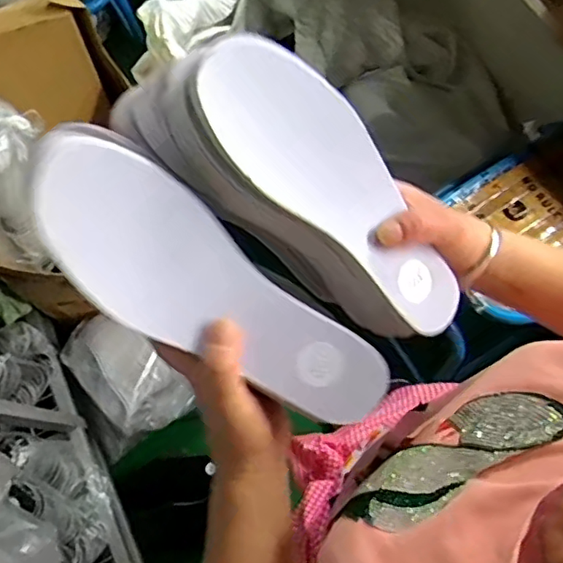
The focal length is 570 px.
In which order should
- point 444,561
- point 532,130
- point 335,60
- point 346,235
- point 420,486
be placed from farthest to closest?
point 335,60
point 532,130
point 346,235
point 420,486
point 444,561

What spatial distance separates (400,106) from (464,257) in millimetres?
862

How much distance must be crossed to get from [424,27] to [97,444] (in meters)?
1.14

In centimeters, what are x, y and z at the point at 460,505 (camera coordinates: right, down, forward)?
(8.3, 10.4, 26.6)

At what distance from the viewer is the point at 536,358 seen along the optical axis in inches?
13.34

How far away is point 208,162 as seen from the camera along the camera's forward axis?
13.03 inches

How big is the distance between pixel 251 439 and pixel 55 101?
3.281ft

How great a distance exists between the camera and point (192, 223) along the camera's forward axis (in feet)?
1.05

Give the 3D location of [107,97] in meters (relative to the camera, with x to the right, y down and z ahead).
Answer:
(-0.355, -0.376, 1.171)

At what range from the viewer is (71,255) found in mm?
301

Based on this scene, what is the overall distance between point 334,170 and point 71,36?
0.91 meters

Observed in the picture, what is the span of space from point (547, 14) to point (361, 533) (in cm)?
78.2

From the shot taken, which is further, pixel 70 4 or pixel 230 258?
pixel 70 4

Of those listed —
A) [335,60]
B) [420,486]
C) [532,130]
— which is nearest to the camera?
[420,486]

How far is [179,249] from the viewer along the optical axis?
1.053 ft

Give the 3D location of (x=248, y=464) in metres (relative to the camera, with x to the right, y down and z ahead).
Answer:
(-0.020, 0.110, 0.344)

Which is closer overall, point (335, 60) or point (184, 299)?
point (184, 299)

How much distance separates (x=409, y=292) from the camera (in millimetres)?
372

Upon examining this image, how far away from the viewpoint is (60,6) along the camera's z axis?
1.02 meters

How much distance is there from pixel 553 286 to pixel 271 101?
0.793ft

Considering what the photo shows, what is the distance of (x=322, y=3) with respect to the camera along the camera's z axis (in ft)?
4.13

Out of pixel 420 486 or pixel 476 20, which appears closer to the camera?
pixel 420 486

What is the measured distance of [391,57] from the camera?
1.25 meters
